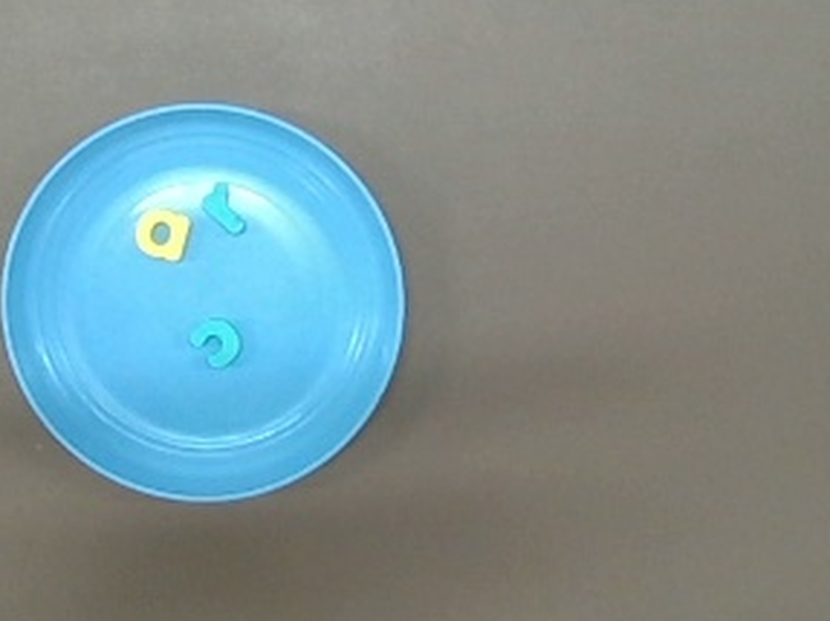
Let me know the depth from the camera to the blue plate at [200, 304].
56.9 centimetres, roughly.
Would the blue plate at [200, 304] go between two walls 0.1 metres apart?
No.
